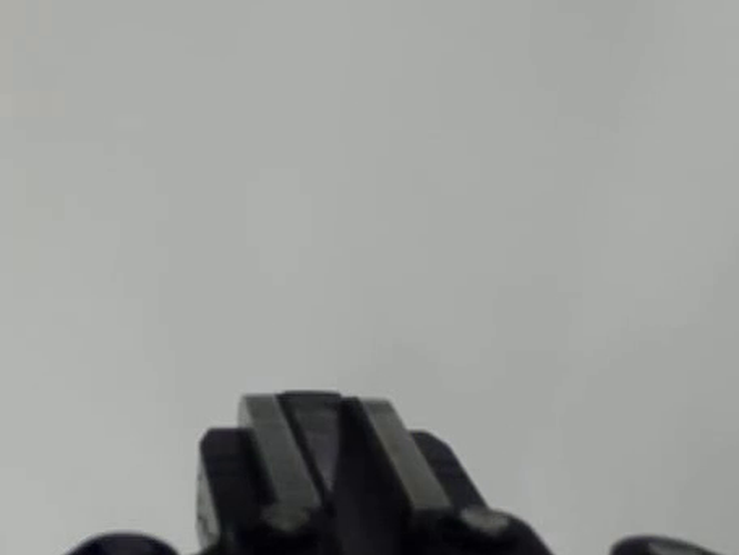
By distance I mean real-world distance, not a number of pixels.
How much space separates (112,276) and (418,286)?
8.3 cm

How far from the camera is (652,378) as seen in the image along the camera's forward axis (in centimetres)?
31.8

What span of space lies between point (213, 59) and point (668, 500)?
17.1 cm

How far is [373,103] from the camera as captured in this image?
0.299 metres

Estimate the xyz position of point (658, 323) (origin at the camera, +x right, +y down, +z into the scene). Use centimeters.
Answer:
(7.2, 1.3, 31.5)

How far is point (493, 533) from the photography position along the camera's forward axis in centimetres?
12.8

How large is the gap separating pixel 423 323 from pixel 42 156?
0.371 feet

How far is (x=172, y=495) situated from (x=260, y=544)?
20.6 cm

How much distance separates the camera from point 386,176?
11.92 inches

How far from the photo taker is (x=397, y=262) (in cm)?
30.8

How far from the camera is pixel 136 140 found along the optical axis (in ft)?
0.972

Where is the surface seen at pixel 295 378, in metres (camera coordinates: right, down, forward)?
(-0.021, 0.028, 0.312)

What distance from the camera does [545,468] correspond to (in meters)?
0.322

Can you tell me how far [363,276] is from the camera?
308 mm

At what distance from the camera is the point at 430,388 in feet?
1.035

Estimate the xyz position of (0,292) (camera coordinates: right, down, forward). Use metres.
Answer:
(-0.104, 0.004, 0.302)

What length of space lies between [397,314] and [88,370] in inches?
3.45
